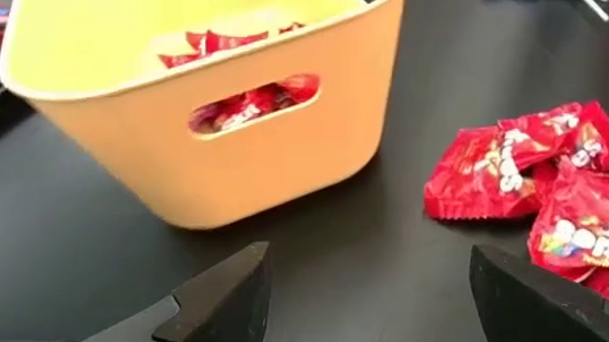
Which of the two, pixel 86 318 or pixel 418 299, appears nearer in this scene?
pixel 418 299

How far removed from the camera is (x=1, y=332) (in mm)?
243

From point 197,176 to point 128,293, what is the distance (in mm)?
89

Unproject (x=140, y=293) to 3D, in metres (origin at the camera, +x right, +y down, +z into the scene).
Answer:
(-0.093, 0.070, 0.244)

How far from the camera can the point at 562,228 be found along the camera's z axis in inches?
7.59

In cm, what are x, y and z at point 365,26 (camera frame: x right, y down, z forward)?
(2.6, -6.1, 18.1)

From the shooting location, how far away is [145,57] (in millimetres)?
388

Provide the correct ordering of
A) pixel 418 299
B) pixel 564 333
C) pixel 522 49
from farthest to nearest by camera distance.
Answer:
pixel 522 49 → pixel 418 299 → pixel 564 333

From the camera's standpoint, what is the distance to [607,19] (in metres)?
0.34

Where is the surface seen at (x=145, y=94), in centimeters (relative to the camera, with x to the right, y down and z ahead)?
(-6.0, -2.9, 16.6)

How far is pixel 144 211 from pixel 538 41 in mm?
327

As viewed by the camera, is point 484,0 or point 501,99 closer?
point 501,99

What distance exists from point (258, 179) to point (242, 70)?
72 millimetres

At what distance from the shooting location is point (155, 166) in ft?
0.66

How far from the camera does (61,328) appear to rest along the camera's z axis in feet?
0.78

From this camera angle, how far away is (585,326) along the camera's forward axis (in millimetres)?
61

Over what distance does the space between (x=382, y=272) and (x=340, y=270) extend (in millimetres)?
23

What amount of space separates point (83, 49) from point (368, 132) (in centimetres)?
19.0

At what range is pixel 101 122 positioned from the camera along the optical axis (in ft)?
0.57

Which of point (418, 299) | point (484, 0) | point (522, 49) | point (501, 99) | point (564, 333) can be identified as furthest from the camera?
point (484, 0)

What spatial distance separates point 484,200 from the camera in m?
0.23

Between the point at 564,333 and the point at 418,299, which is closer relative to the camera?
the point at 564,333

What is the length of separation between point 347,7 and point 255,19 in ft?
0.46
